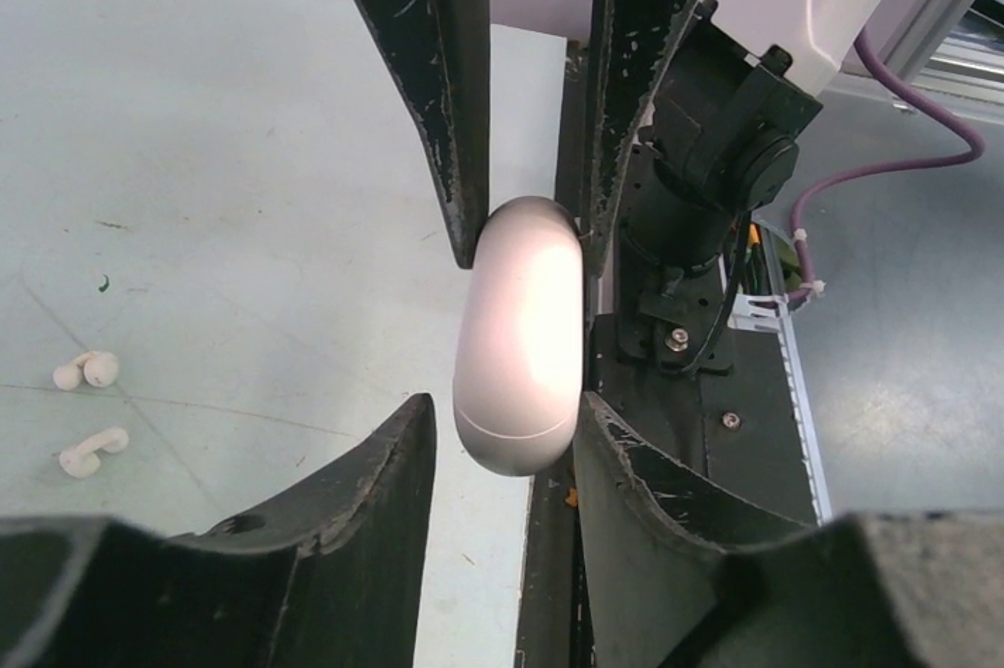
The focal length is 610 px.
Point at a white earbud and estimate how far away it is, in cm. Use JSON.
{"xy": [79, 460], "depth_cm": 26.9}
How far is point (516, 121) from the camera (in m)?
0.483
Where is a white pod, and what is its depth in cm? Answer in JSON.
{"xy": [519, 358], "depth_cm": 10.6}
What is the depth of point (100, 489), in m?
0.277
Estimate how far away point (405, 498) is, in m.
0.098
